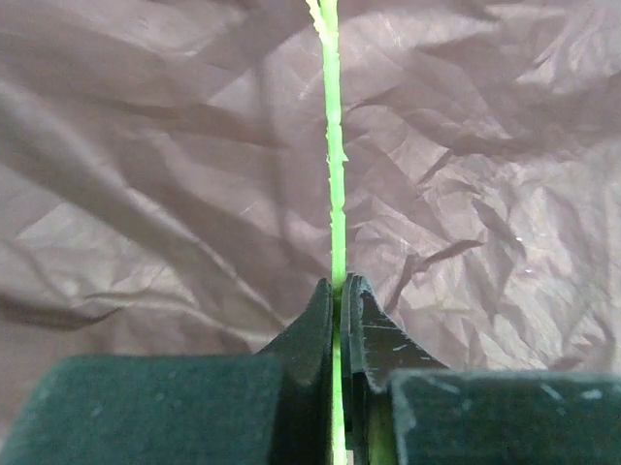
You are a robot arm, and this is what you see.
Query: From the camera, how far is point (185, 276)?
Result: 0.175 m
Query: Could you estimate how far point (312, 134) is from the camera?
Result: 0.178 m
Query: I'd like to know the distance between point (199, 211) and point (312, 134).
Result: 0.057 m
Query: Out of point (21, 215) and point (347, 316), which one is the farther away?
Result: point (21, 215)
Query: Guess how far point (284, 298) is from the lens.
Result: 0.177 m
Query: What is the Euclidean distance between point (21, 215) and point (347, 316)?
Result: 0.142 m
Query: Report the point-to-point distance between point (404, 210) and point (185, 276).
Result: 0.096 m
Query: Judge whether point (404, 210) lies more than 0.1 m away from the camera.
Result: yes
